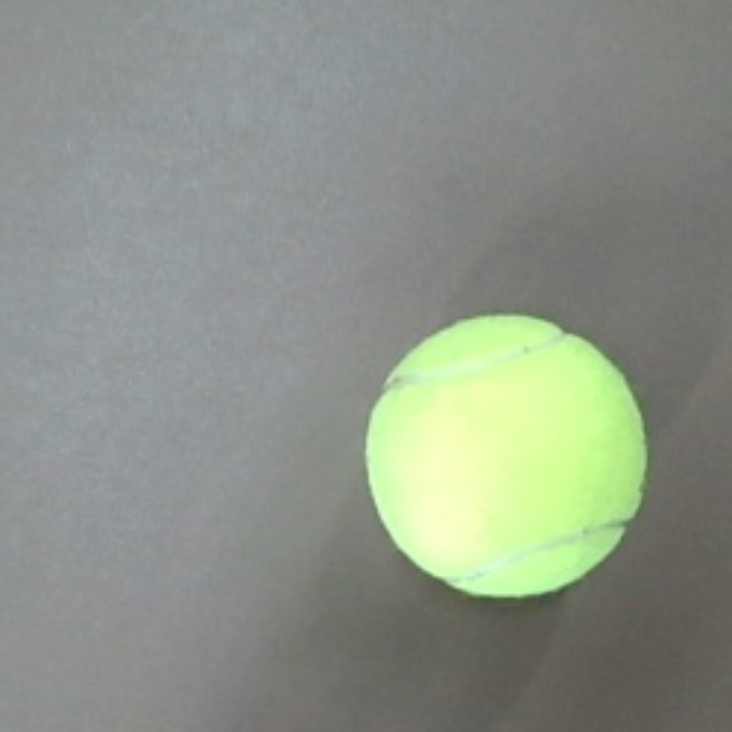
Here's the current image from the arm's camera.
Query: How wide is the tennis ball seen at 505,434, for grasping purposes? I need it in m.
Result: 0.063
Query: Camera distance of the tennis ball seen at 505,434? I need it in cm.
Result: 24.9
